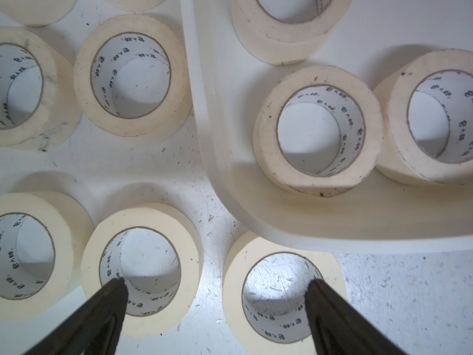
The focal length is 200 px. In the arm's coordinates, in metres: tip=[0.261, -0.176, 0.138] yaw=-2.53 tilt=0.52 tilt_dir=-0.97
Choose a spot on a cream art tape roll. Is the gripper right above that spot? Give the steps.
Cream art tape roll: at (27, 233)
Spot straight below the gripper: (216, 231)
Offset right in the image: about -0.221 m
Offset up in the image: about -0.003 m
Image right, in the arm's axes = (cos(yaw), sin(yaw)) = (cos(-2.53), sin(-2.53)) = (-0.819, -0.574)
Image up, in the arm's axes = (-sin(yaw), cos(yaw)) = (0.574, -0.819)
Move = offset right * image right + offset up * image up = -0.221 * (-0.819, -0.574) + (-0.003) * (0.574, -0.819) = (0.179, 0.129) m
Target = tip + move = (0.261, -0.176) + (0.179, 0.129) = (0.440, -0.047) m
Distance to move = sqrt(0.179^2 + 0.129^2) = 0.221 m
Lined up (within 0.02 m)? 0.221 >= 0.02, so no
